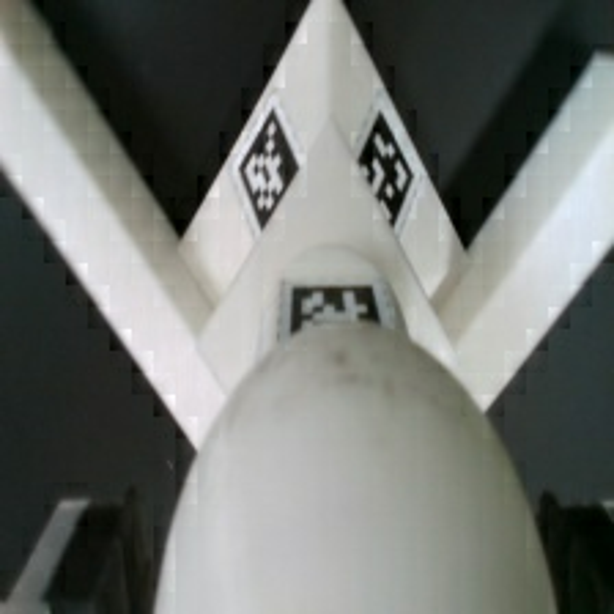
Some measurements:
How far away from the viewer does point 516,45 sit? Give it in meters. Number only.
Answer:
0.172
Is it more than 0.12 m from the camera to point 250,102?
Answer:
yes
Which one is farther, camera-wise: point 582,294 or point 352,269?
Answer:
point 582,294
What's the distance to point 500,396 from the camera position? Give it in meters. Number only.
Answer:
0.203
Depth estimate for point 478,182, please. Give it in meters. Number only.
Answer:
0.183
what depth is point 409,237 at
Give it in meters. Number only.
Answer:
0.168
